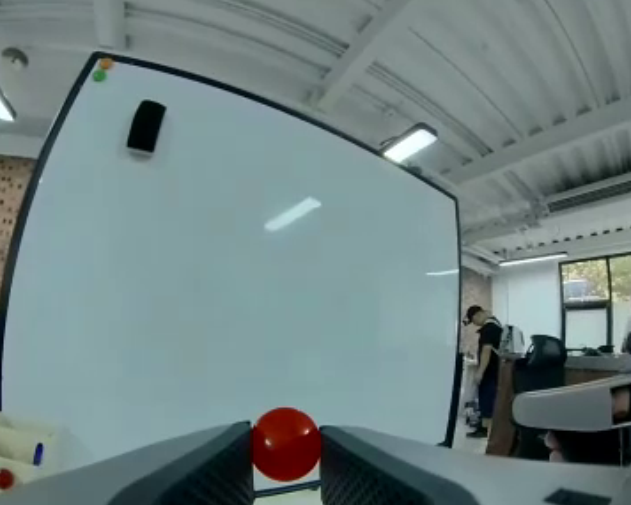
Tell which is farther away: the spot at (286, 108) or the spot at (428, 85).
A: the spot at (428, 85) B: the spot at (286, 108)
A: the spot at (428, 85)

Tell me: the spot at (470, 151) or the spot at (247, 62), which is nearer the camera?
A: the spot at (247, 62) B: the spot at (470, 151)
A: the spot at (247, 62)

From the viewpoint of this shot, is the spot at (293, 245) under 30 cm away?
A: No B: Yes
A: No

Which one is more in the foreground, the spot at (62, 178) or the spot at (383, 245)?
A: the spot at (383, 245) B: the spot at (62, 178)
B: the spot at (62, 178)

